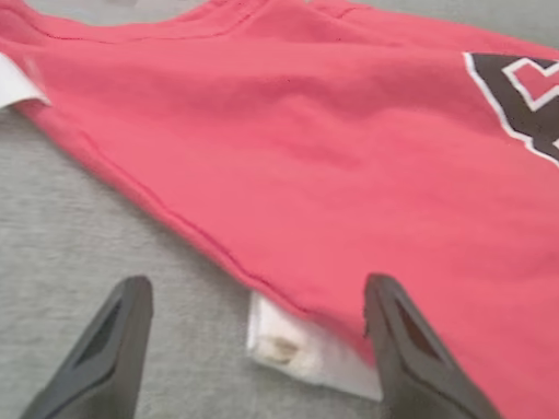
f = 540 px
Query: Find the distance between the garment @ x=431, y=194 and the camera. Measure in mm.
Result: 164 mm
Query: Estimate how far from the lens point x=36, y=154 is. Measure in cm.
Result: 16.8 cm
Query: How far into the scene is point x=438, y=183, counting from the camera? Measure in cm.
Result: 16.9 cm
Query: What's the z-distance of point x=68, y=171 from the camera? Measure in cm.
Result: 16.5 cm
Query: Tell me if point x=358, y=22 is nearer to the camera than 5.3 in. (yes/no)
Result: no
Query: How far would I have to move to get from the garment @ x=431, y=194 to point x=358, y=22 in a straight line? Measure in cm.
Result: 16.5 cm
